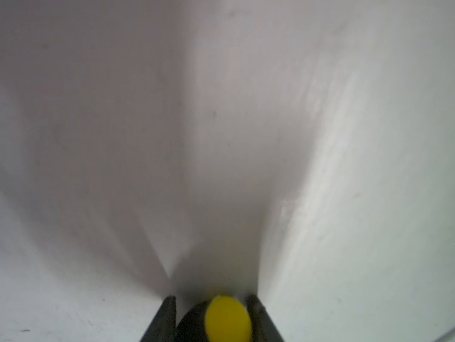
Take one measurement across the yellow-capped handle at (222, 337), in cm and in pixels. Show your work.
True size ≈ 2.9 cm
Opposite edges: (175, 337), (251, 337)
Size in the image = 251 − 175 = 76 px
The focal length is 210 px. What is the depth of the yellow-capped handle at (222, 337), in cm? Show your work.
Distance = focal length × true size ÷ size in the image = 210 × 2.9 ÷ 76 = 8.0 cm
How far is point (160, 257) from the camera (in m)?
0.084
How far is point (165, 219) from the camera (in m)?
0.072
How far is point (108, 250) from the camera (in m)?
0.084
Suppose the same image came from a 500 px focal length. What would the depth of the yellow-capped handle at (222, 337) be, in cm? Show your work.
Distance = focal length × true size ÷ size in the image = 500 × 2.9 ÷ 76 = 19.1 cm
